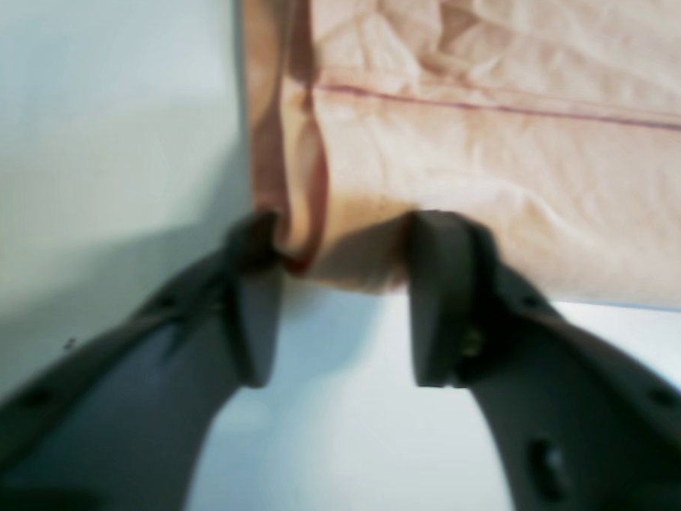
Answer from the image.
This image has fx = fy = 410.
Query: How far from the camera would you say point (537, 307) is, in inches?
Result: Looks like 3.1 inches.
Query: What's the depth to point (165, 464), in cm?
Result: Its depth is about 7.3 centimetres.
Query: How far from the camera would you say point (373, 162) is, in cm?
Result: That's 11.4 centimetres.
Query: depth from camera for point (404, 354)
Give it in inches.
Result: Roughly 4.9 inches.
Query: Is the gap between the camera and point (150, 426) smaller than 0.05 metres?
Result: No.
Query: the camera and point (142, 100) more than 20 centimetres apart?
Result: No.
